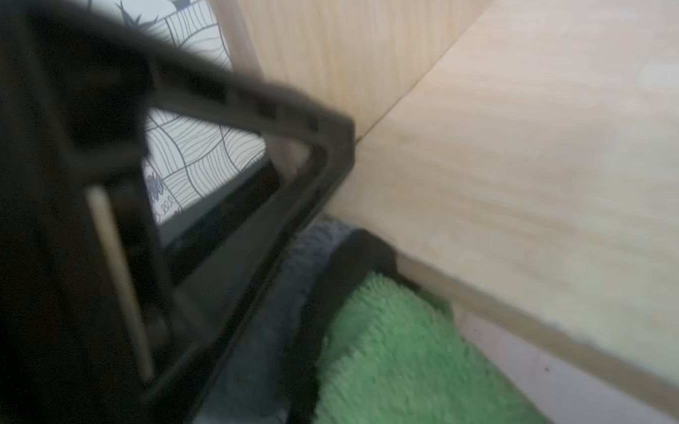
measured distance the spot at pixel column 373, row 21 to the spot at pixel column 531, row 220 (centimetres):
7.5
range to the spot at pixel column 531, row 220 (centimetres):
8.7
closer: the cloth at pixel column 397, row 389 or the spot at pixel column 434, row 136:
cloth at pixel column 397, row 389
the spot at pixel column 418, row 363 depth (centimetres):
7.6
